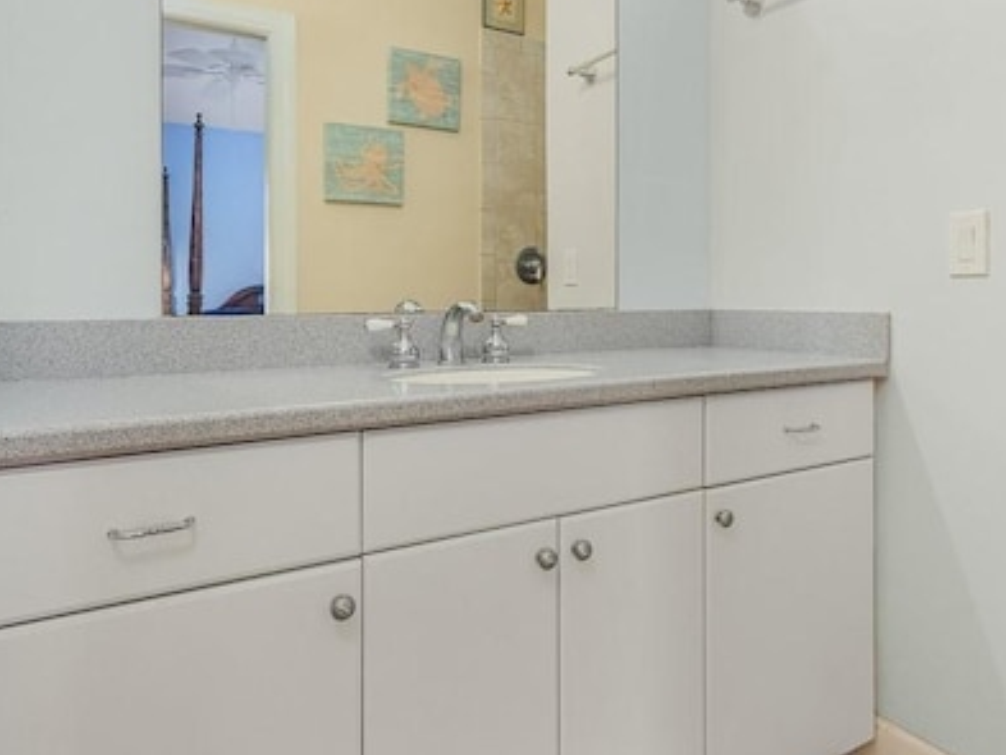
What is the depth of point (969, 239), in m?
1.492
